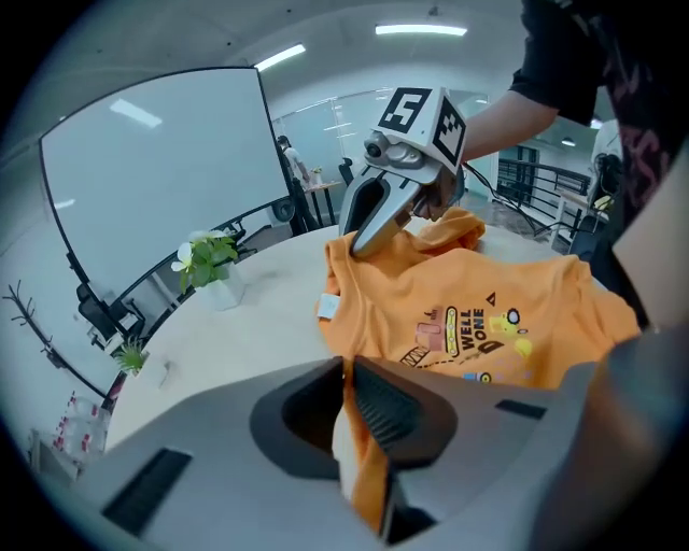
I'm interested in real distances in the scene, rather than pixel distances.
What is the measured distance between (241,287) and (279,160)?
0.921 m

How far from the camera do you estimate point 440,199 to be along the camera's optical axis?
15.3cm

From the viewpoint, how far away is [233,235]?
2.314m

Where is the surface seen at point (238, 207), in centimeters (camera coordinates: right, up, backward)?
(-56.8, 38.2, -73.6)

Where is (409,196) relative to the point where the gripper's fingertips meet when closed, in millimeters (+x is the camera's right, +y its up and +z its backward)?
(55, 133, -32)

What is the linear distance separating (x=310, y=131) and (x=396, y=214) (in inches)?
145.09

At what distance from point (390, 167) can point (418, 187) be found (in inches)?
1.72

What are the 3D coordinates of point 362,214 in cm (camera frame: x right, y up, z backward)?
(2.3, 8.3, -20.3)

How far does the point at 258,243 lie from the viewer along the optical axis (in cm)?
300.1

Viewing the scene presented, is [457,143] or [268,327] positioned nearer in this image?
[457,143]

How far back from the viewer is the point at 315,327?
8.21 inches

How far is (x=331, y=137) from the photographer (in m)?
2.513

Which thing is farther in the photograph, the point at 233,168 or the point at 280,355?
the point at 233,168

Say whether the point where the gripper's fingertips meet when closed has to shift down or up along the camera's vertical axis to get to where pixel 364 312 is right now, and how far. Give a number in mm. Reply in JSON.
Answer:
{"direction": "up", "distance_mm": 23}

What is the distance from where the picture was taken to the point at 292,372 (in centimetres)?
8.2

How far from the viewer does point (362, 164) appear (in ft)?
9.024

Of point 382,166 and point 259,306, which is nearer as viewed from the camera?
point 382,166

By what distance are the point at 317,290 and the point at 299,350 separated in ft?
0.367

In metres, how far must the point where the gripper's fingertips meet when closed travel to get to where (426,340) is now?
0.079

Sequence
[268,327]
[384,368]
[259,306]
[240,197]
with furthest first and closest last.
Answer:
[240,197]
[259,306]
[268,327]
[384,368]

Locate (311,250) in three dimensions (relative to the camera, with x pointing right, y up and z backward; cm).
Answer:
(-8.5, 7.3, -41.1)

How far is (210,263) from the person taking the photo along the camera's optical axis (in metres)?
0.226

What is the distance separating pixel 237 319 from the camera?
0.254 metres

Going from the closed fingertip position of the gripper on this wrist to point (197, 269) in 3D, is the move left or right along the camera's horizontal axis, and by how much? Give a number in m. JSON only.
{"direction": "left", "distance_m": 0.248}

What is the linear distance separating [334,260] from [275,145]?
1063mm

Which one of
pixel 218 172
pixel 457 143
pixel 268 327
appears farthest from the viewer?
pixel 218 172

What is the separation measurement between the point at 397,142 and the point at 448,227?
0.160 metres
